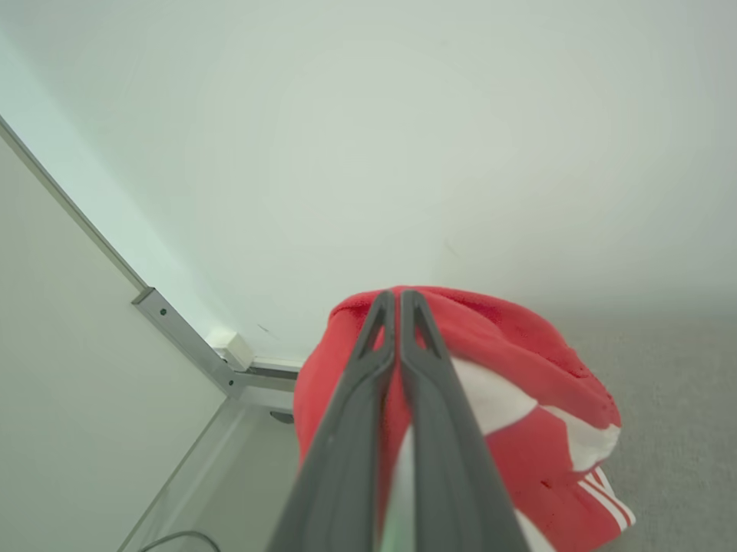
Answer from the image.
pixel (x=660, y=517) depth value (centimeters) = 23
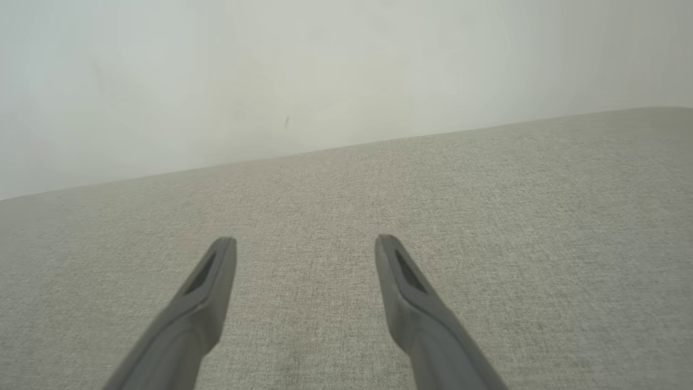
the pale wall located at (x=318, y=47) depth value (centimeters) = 51
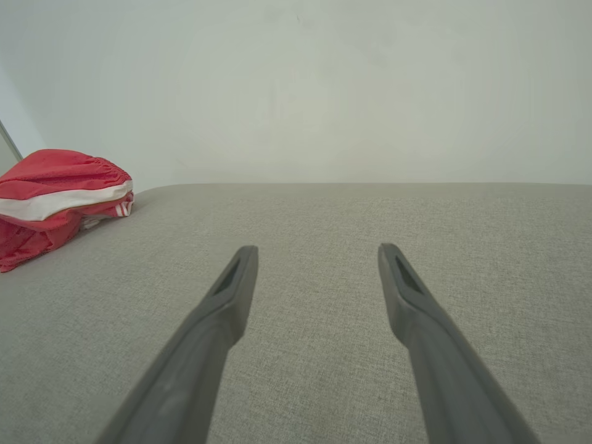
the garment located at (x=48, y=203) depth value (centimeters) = 46
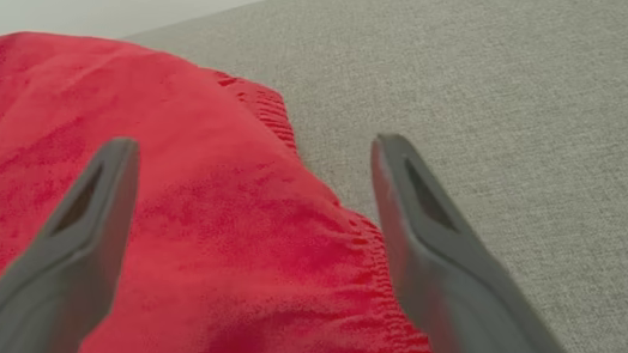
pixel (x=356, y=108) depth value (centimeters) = 30
